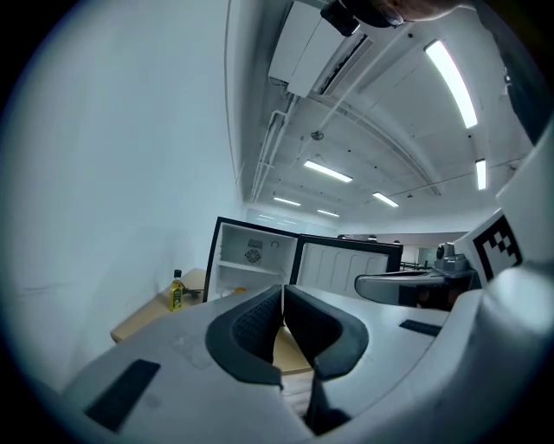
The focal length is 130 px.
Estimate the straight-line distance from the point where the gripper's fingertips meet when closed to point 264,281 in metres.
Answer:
0.709

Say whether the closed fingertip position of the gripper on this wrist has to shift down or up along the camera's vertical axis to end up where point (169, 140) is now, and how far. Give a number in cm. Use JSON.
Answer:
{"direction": "up", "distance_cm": 38.0}

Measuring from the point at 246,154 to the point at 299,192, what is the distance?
2954 mm

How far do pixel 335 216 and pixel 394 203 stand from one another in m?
2.451

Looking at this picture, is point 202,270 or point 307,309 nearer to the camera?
point 307,309

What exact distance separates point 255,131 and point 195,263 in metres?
2.636

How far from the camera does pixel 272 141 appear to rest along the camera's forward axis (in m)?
2.060

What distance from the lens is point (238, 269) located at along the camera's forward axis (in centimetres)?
71.9

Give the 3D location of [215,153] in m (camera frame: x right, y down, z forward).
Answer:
(-0.532, -0.575, 0.971)

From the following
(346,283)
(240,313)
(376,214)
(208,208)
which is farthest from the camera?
(376,214)

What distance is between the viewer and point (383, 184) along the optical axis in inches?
128.59

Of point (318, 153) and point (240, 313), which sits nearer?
point (240, 313)

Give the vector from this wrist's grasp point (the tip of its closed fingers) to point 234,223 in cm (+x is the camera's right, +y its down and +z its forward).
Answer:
(-20.2, -4.3, 43.9)

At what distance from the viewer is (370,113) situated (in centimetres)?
136.4

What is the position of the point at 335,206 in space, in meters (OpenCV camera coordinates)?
(2.392, -0.597, 5.263)

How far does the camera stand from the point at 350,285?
15.07 inches

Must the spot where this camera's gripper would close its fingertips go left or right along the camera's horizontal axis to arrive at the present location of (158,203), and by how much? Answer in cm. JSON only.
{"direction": "left", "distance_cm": 52.1}

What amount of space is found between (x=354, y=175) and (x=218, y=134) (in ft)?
12.124

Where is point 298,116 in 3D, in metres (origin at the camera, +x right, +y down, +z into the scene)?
(0.365, -1.980, 2.082)

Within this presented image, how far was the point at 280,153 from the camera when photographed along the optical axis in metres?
3.300

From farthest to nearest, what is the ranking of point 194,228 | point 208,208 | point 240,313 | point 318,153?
point 318,153, point 208,208, point 194,228, point 240,313

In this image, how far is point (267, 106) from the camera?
1.843 m

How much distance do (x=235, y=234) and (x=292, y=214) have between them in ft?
15.568

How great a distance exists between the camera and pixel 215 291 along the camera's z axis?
2.012 ft

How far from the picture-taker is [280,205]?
17.628 ft

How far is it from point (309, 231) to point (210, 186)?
4.755 m

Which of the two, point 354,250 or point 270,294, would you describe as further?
point 354,250
